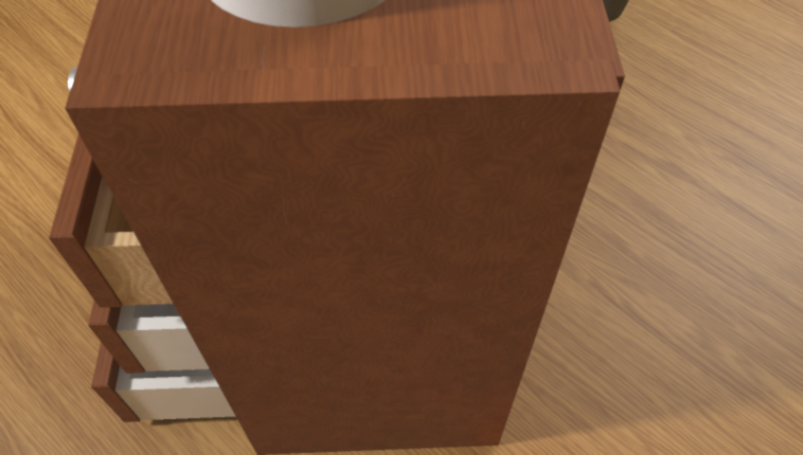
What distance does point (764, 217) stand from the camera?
666 millimetres

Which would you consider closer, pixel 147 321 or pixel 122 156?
pixel 122 156

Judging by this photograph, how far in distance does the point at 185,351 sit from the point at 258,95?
257 mm

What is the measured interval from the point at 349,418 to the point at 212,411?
0.383 ft

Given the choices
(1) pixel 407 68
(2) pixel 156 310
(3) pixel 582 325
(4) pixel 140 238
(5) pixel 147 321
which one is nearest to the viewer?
(1) pixel 407 68

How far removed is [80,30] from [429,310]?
0.644 meters

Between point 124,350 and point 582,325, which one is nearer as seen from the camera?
point 124,350

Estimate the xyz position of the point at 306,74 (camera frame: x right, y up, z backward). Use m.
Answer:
(-0.032, 0.052, -0.244)

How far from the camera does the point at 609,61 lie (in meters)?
0.247

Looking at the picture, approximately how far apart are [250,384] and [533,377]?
0.810 ft

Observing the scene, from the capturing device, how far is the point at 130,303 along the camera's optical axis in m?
0.396

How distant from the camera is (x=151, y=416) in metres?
0.539

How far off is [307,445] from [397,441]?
6.6cm

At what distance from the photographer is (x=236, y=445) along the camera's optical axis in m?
0.548

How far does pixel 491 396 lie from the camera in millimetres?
463

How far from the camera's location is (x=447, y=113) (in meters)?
0.244

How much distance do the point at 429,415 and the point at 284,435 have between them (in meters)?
0.106

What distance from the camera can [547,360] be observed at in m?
0.587

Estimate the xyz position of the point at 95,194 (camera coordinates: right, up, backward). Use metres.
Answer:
(-0.154, 0.016, -0.363)

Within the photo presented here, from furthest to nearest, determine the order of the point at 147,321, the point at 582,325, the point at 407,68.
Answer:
the point at 582,325 → the point at 147,321 → the point at 407,68

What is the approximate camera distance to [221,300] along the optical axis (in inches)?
13.61

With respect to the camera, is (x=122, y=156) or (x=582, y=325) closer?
(x=122, y=156)

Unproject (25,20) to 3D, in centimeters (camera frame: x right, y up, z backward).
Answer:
(-43.1, 23.7, -82.4)
